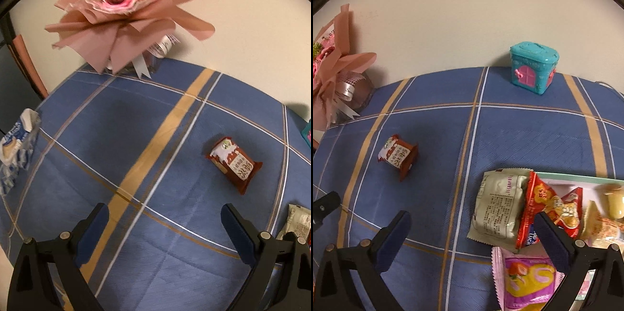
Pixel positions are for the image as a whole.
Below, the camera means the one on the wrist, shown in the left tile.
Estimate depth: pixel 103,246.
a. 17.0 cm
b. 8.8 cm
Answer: a.
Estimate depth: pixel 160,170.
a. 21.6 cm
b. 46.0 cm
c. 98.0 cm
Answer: a.
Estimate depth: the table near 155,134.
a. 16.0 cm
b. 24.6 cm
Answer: b.
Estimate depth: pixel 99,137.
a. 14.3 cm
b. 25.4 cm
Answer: b.
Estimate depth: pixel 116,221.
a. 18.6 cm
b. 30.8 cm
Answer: a.
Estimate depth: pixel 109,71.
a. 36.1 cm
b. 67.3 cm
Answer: a.
